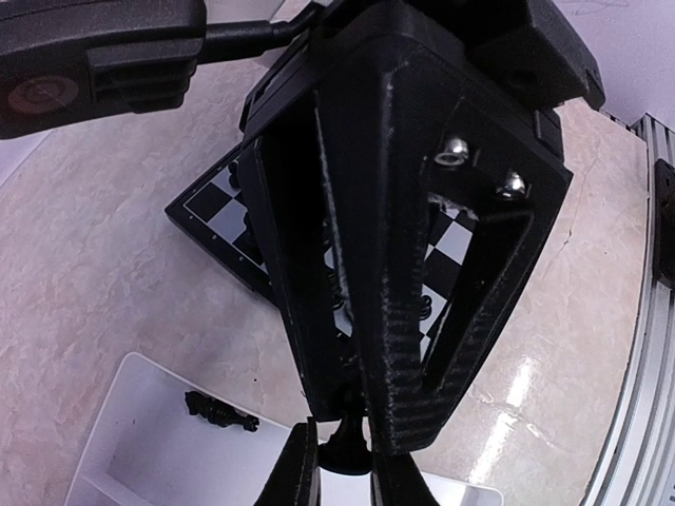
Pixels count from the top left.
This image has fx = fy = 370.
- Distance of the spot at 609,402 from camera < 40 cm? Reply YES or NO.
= YES
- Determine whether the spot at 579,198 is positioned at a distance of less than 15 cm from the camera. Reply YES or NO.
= NO
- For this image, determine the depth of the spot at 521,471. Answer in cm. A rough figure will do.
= 22
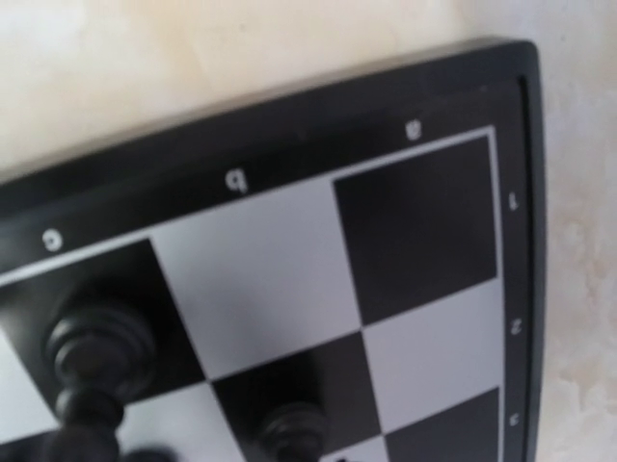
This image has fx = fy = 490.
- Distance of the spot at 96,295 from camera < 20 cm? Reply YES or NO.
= YES
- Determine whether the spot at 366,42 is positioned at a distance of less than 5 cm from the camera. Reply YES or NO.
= NO
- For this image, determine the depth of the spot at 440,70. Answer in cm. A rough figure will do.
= 8
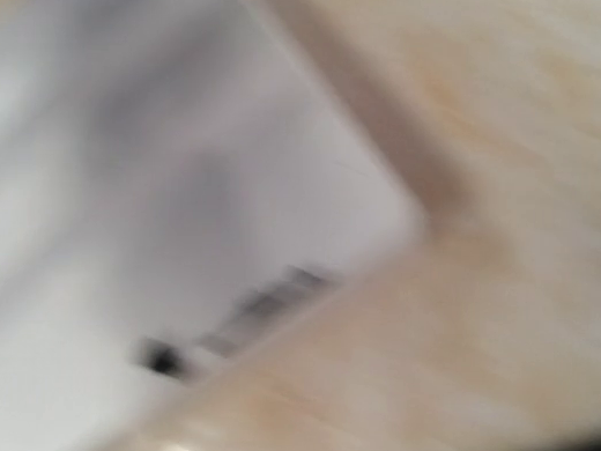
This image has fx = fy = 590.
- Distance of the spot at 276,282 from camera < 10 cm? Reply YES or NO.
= NO
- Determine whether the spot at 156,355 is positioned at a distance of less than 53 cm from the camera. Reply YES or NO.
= YES
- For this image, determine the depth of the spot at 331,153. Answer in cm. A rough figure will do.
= 26
